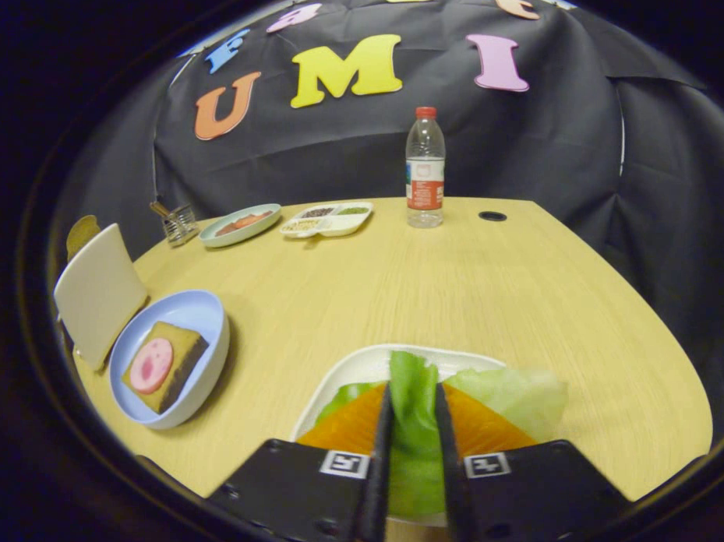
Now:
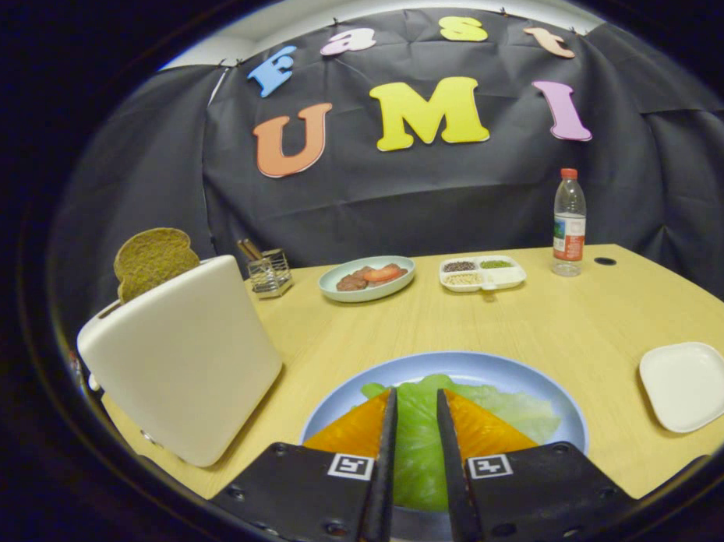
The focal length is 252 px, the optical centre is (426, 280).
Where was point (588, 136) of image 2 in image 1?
[523, 87]
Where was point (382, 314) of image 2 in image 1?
[227, 260]
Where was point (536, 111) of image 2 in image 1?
[463, 62]
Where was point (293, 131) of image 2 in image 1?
[225, 99]
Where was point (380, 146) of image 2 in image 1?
[293, 103]
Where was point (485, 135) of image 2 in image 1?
[397, 85]
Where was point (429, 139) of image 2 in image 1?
[338, 93]
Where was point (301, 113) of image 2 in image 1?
[234, 83]
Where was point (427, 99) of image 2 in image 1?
[344, 57]
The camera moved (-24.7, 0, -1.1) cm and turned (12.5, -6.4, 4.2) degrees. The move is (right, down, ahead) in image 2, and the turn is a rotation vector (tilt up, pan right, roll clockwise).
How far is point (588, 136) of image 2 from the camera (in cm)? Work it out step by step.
Match in image 1: (523, 87)
Lens distortion: too large to triangulate
Estimated depth ≈ 57.9 cm
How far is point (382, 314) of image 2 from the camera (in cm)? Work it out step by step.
Match in image 1: (227, 260)
Lens distortion: too large to triangulate
Estimated depth ≈ 39.1 cm
